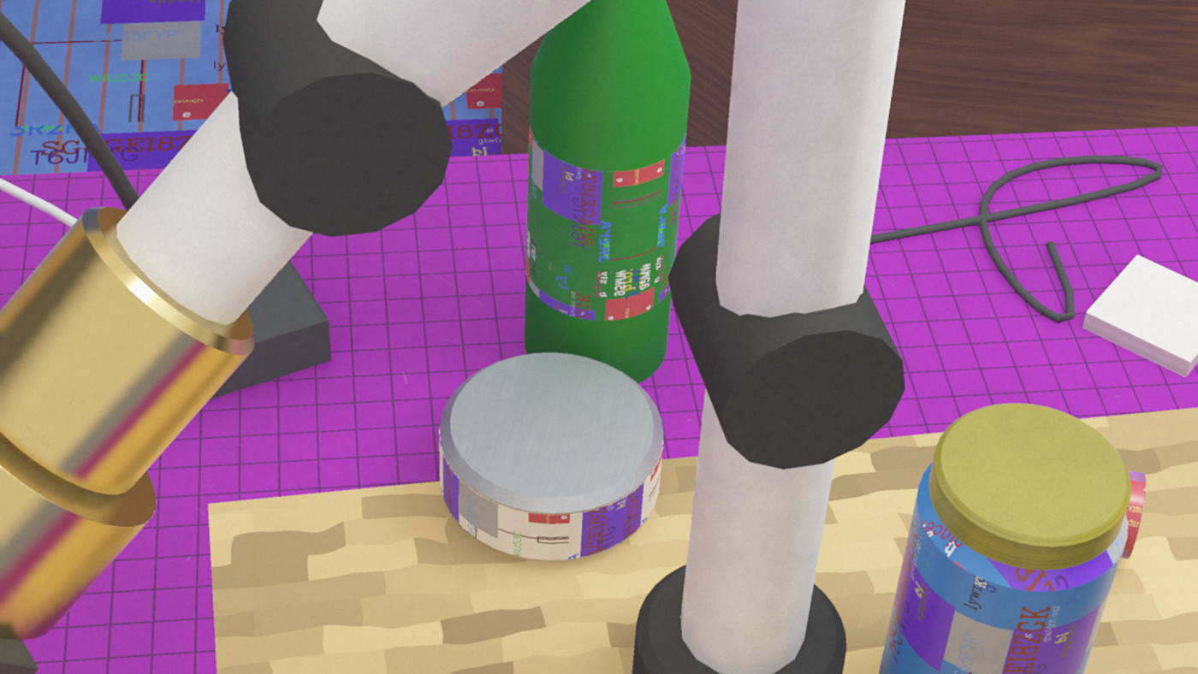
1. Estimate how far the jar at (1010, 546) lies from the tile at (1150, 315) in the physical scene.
About 27.8 cm
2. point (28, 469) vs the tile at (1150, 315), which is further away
The tile at (1150, 315)
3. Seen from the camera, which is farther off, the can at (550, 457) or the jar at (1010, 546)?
The can
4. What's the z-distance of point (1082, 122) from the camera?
About 222.0 cm
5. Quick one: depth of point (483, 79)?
About 246.0 cm
